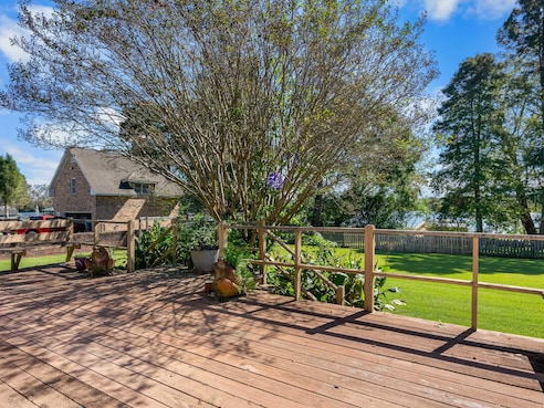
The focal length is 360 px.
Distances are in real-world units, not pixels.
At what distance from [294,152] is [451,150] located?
720 inches

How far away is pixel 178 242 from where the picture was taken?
297 inches

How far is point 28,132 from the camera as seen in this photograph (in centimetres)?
611

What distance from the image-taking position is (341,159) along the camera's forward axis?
6557 mm

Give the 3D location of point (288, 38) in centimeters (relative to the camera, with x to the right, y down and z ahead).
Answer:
(23, -245, 533)

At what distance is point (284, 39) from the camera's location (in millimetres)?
5352

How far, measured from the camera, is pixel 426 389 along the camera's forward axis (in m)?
2.43

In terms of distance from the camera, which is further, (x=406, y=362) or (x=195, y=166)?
(x=195, y=166)

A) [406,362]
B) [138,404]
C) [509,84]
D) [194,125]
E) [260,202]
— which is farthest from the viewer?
[509,84]

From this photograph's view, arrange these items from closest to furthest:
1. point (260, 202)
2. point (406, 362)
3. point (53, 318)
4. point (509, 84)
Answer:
point (406, 362) < point (53, 318) < point (260, 202) < point (509, 84)

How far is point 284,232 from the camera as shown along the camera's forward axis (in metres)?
8.18

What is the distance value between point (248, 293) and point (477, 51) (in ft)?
71.1

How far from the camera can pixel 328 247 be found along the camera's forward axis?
679cm

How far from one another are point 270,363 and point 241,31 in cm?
457

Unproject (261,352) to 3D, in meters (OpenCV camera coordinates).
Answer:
(-0.09, 1.28, 3.05)

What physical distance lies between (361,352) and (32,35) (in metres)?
6.45

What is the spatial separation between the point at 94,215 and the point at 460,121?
864 inches

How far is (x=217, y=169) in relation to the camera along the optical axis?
6.98 m

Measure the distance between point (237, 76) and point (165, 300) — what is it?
364cm

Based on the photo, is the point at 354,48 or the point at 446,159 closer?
the point at 354,48

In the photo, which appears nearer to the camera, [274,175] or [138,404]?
[138,404]

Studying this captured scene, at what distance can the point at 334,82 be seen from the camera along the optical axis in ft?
19.3

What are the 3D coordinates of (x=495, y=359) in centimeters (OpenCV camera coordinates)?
(180, 126, 293)
